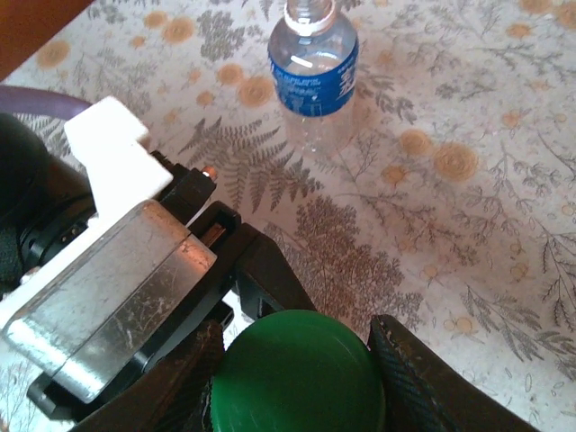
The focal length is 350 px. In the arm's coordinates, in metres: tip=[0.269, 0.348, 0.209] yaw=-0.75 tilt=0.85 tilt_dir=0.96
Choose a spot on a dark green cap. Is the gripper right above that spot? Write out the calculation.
Dark green cap: at (297, 373)
Spot straight below the gripper: (296, 336)
Gap right in the image ≈ 0.003 m
Gap up in the image ≈ -0.009 m
Image right, in the arm's axes = (cos(yaw), sin(yaw)) = (cos(-0.75), sin(-0.75)) = (0.732, -0.682)
Image up, in the arm's axes = (-sin(yaw), cos(yaw)) = (0.682, 0.732)
Move = gap right × image right + gap up × image up = 0.003 × (0.732, -0.682) + (-0.009) × (0.682, 0.732) = (-0.004, -0.009) m
Goal = tip + move = (0.269, 0.348) + (-0.004, -0.009) = (0.265, 0.339) m
Distance to move = √((-0.004)² + (-0.009)²) = 0.010 m
Lined up (within 0.02 m)? 0.010 < 0.02, so yes
